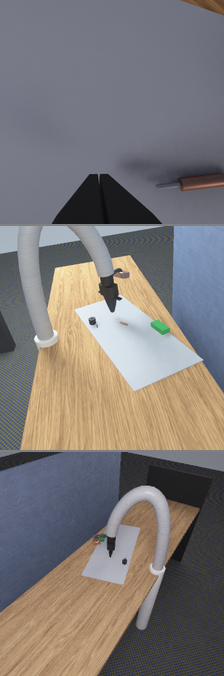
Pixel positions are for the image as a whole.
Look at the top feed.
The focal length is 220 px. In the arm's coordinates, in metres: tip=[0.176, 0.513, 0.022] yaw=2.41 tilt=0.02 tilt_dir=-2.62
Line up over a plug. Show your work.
Plug: at (198, 182)
Going straight down, the gripper lands at: (96, 163)
Offset right in the image ≈ 0.072 m
Offset up in the image ≈ -0.011 m
Image right, in the arm's axes = (cos(yaw), sin(yaw)) = (cos(2.41), sin(2.41)) = (-0.744, 0.668)
Image up, in the arm's axes = (-sin(yaw), cos(yaw)) = (-0.668, -0.744)
Move = offset right * image right + offset up * image up = 0.072 * (-0.744, 0.668) + (-0.011) * (-0.668, -0.744) = (-0.046, 0.056) m
New position = tip + move = (0.176, 0.513) + (-0.046, 0.056) = (0.130, 0.569) m
Distance to move = sqrt((-0.046)^2 + 0.056^2) = 0.072 m
Lined up before the move (within 0.02 m)? 0.072 >= 0.02, so no
